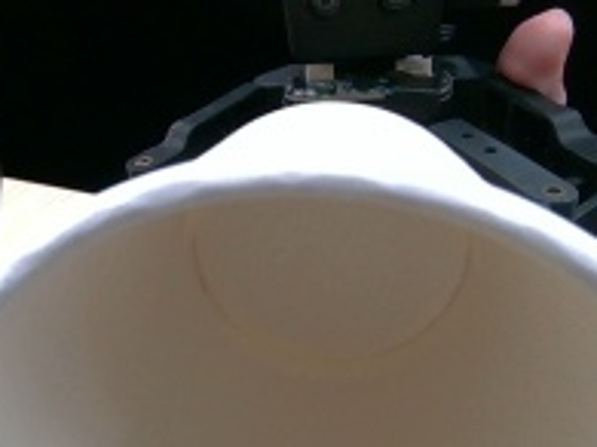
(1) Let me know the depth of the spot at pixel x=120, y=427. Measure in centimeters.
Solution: 9.0 centimeters from the camera.
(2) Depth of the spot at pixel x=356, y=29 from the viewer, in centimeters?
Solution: Maybe 19.4 centimeters.
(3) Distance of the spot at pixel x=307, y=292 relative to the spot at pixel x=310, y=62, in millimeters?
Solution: Just about 96 millimeters.
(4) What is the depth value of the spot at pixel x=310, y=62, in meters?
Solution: Roughly 0.201 meters from the viewpoint.
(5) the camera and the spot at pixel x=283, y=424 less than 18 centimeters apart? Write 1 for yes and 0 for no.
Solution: 1
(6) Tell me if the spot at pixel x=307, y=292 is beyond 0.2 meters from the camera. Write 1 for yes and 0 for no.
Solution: 0
